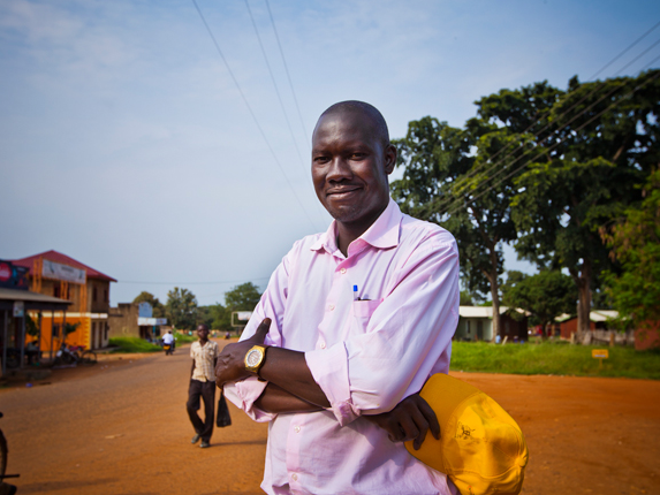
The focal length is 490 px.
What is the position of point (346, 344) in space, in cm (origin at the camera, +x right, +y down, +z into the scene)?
(5, 28, 137)

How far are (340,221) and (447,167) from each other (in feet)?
92.6

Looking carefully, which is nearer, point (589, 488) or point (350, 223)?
point (350, 223)

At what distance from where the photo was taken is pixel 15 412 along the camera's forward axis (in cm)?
1086

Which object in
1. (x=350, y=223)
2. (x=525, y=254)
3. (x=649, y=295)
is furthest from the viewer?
(x=525, y=254)

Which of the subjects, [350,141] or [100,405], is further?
[100,405]

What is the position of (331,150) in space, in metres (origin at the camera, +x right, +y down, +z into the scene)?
(0.00, -0.34, 1.69)

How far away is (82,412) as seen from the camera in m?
10.8

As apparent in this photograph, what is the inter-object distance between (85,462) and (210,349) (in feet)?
7.87

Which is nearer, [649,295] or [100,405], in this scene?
[100,405]

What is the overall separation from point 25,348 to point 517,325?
4235cm

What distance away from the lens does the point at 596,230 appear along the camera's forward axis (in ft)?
83.2

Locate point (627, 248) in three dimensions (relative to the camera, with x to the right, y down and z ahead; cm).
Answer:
(1251, 3, 2047)

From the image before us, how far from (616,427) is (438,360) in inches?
362

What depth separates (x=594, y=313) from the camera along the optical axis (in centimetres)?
4847

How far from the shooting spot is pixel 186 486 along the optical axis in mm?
5654

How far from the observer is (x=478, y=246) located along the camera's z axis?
102 feet

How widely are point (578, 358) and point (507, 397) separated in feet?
28.4

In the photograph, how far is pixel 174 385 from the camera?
1557 cm

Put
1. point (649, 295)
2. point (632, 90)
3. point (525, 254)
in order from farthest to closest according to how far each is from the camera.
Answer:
point (525, 254) > point (632, 90) > point (649, 295)

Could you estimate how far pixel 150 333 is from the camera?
56.5 meters

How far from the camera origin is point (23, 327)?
19.3m

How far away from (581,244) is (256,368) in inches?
1080
